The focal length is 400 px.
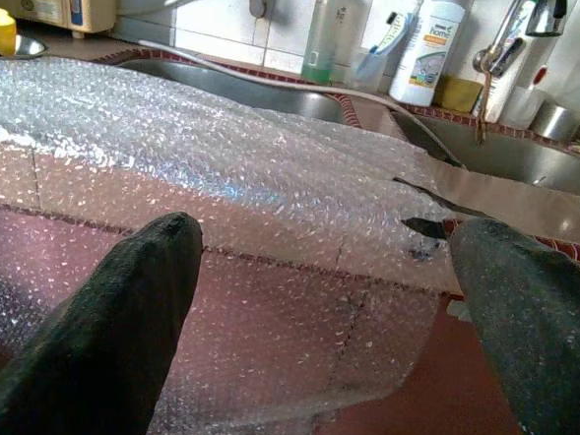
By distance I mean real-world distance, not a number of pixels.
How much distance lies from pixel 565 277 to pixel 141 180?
31.4 centimetres

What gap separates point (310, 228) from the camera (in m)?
0.342

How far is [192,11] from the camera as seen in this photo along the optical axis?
2.490 ft

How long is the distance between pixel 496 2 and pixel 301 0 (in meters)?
0.365

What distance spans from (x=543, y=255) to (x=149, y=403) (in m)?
0.080

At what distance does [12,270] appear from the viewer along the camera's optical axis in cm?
39.4

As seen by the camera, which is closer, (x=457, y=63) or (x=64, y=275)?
(x=64, y=275)

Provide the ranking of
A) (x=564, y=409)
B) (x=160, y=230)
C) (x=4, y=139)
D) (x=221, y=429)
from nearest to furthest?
(x=564, y=409)
(x=160, y=230)
(x=4, y=139)
(x=221, y=429)

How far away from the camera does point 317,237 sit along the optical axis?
34.8 cm

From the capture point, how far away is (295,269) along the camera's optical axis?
1.232ft

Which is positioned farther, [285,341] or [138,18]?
[138,18]

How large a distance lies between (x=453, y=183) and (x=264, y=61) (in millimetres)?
521

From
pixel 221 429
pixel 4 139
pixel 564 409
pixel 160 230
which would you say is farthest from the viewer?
pixel 221 429

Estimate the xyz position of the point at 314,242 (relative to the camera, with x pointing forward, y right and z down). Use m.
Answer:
(0.352, 0.022, 0.022)

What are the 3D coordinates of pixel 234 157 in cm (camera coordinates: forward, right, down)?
(34.4, -4.8, -5.3)

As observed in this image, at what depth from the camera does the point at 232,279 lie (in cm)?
38.8

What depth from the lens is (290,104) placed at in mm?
749

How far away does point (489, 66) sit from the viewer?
29.56 inches

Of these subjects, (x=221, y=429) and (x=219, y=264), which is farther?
(x=221, y=429)

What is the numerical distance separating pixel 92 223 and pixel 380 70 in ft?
1.939

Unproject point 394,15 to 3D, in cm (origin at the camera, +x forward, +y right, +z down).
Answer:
(65.9, 17.7, -34.3)

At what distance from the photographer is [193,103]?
1.346ft

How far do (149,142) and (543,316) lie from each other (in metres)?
0.328
